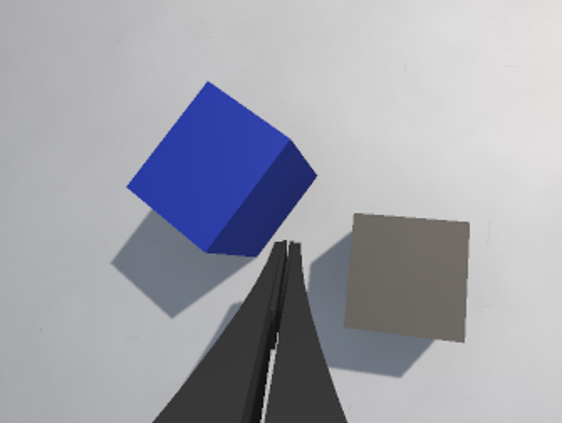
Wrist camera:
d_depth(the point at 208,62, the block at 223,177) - 80 mm
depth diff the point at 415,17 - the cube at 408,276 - 56 mm
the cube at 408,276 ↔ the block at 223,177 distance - 77 mm
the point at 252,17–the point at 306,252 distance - 133 mm
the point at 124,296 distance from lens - 229 mm
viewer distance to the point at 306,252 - 209 mm
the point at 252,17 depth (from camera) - 234 mm
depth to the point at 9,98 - 265 mm
